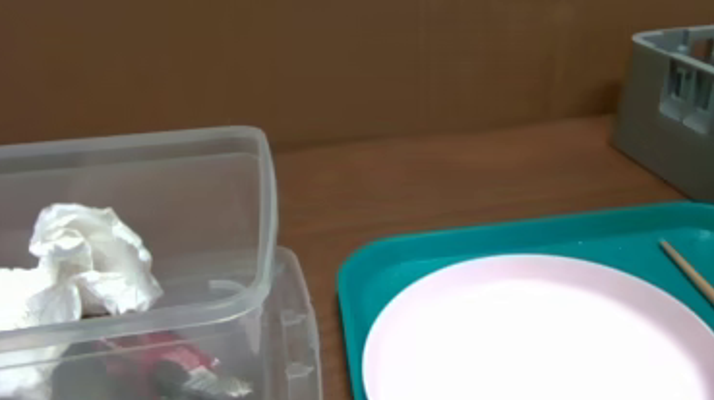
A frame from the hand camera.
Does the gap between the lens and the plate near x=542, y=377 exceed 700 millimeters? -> No.
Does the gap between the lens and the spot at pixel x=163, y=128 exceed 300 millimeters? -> Yes.
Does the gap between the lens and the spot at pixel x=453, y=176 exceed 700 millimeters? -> No.
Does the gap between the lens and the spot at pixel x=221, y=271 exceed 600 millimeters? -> No.
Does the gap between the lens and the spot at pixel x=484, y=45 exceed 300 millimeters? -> Yes.
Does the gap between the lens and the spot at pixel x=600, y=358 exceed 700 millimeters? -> No.
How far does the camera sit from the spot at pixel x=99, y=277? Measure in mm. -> I'd estimate 321 millimeters.
